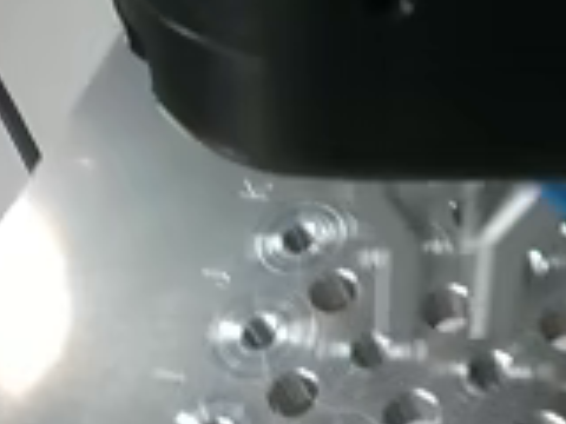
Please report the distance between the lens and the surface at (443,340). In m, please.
0.170
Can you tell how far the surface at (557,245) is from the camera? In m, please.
0.174
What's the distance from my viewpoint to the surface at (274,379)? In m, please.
0.175
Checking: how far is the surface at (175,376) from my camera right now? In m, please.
0.181
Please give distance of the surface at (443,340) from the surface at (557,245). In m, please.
0.025
